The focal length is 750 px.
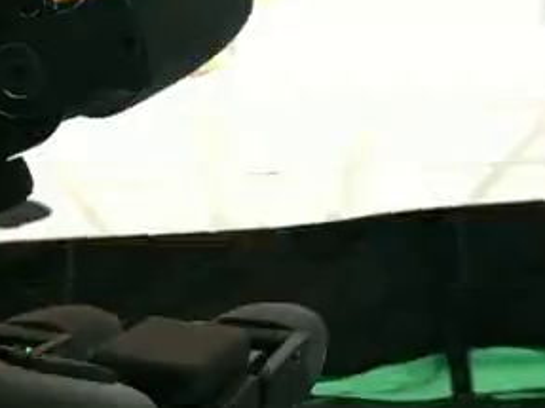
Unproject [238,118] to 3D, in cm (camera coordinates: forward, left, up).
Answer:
(38.1, 1.8, 4.3)

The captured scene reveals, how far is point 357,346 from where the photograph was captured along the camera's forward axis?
839mm

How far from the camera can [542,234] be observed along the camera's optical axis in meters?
0.87

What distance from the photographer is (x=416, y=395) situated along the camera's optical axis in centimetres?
90.9

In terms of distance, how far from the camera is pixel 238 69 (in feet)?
1.08

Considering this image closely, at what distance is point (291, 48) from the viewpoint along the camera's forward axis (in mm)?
316

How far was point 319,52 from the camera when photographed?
320 mm

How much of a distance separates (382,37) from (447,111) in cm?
9.1

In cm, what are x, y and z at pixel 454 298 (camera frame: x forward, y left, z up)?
(84.2, -19.7, -10.5)

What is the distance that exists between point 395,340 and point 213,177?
1.458ft

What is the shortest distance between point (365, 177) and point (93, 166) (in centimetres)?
16.9

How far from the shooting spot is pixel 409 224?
0.86 meters

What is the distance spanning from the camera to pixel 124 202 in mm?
502

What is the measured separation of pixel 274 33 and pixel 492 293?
61.8 cm

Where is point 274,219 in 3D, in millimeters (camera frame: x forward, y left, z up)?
(557, 0, -12)

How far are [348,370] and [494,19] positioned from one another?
589 millimetres

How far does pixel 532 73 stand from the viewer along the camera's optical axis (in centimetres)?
35.6
